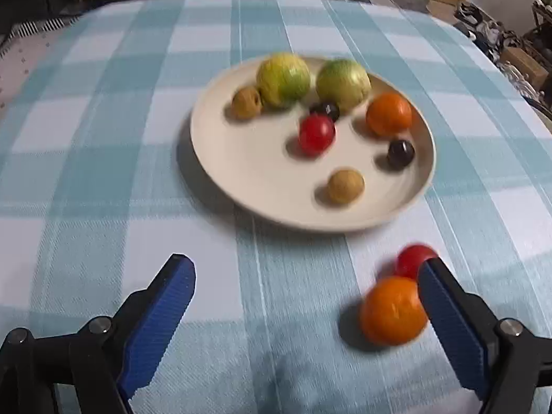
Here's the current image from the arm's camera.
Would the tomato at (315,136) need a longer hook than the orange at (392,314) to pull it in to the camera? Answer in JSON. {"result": "yes"}
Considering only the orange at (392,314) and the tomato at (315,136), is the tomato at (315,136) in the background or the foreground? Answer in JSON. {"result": "the background"}
